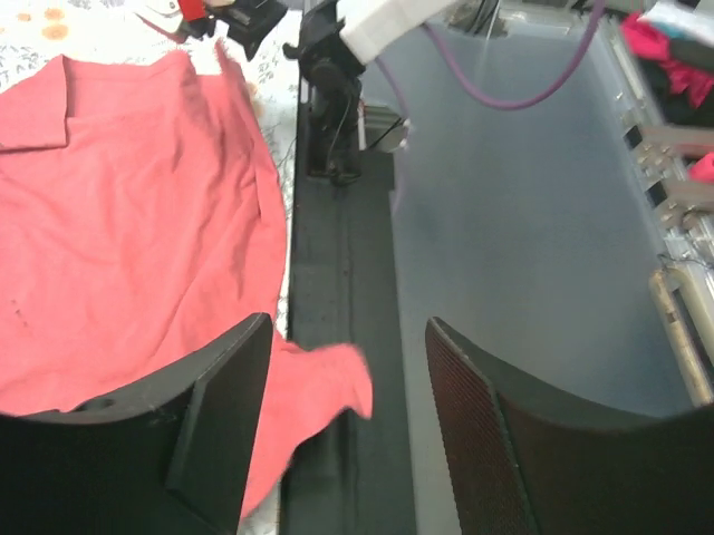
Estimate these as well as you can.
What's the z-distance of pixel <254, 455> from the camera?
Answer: 40.0 cm
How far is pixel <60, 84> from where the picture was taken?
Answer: 56.6 cm
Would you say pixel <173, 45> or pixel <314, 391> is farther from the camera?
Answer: pixel <173, 45>
